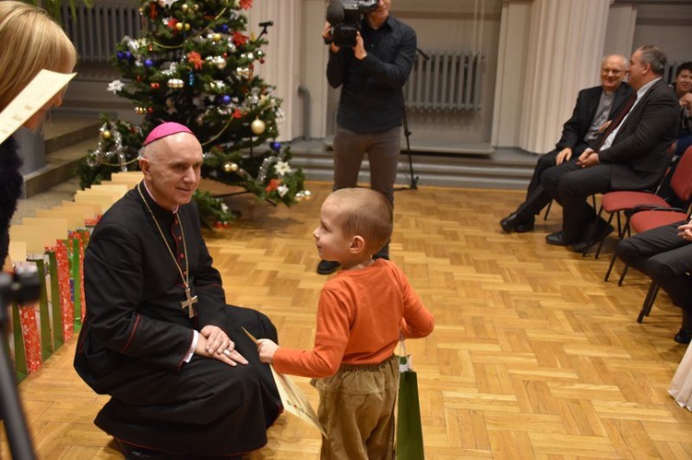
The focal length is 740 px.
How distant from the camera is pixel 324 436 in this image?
2.25m

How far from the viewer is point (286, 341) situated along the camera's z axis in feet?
12.6

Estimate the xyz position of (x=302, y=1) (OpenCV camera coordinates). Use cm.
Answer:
(-50, -259, 836)

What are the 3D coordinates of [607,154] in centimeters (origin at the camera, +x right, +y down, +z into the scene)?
(196, -57, 551)

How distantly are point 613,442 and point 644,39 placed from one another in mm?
6505

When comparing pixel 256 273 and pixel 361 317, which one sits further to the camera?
pixel 256 273

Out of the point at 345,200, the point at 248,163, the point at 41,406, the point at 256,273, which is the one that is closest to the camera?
the point at 345,200

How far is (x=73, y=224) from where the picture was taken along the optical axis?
12.8 ft

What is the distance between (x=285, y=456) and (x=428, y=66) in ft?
21.0

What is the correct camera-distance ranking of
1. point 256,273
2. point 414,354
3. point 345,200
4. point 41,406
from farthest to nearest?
point 256,273 → point 414,354 → point 41,406 → point 345,200

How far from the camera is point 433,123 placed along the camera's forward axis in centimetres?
884

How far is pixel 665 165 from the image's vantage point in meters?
5.41

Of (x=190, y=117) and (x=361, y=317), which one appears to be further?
(x=190, y=117)

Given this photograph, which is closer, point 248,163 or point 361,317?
point 361,317

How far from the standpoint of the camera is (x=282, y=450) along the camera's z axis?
2.92 meters

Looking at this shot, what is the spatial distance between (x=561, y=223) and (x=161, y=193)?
15.1 feet

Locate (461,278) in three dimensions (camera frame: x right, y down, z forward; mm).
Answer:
(772, 326, 4914)

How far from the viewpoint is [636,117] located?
17.8 ft

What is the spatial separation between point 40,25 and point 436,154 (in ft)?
21.5

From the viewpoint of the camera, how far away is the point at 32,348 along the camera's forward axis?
11.3 ft

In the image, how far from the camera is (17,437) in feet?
2.31

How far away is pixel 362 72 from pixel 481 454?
2561 millimetres

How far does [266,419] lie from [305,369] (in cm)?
101
